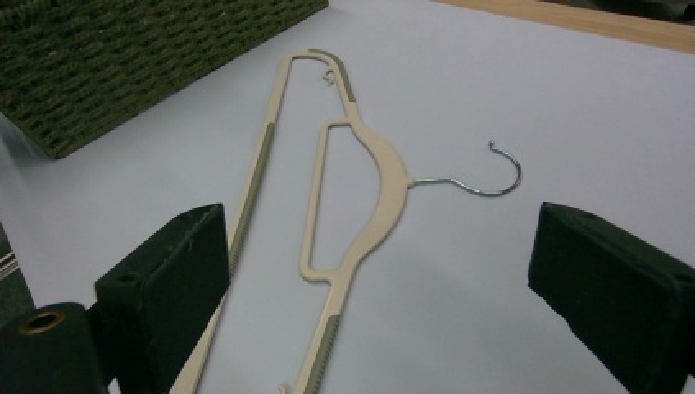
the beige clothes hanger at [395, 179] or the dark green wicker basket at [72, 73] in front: beige clothes hanger
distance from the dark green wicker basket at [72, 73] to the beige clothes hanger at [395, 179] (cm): 30.4
